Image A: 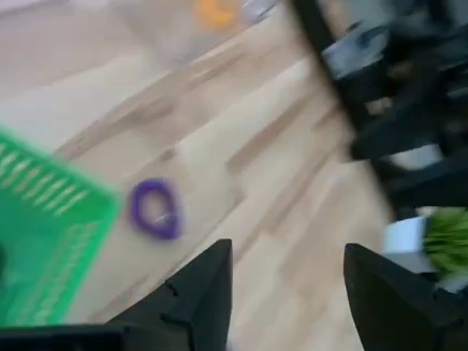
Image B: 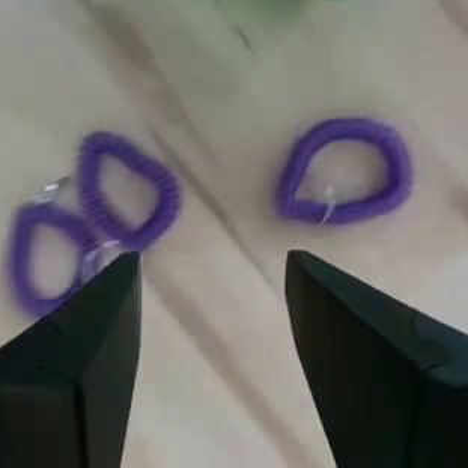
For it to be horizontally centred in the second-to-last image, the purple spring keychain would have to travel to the right.
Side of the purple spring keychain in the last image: right.
